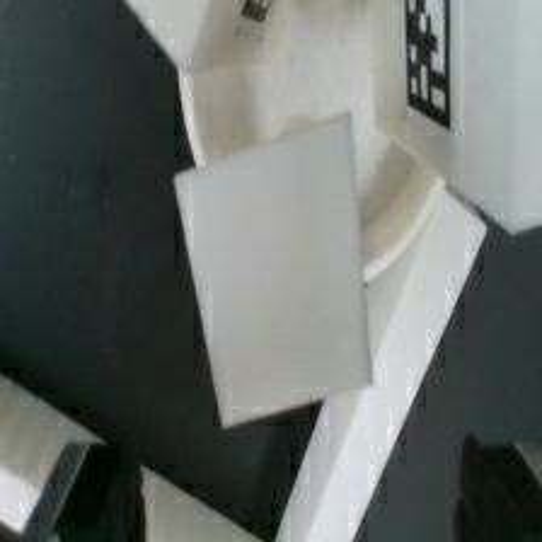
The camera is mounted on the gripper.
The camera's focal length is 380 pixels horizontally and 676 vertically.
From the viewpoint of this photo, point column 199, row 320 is 19.2 centimetres away.
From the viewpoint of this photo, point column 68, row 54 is 16.0 centimetres away.
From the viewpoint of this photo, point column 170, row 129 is 16.8 centimetres away.
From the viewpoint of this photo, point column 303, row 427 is 20.8 centimetres away.
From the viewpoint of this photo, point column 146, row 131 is 16.8 centimetres away.
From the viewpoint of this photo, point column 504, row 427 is 20.5 centimetres away.
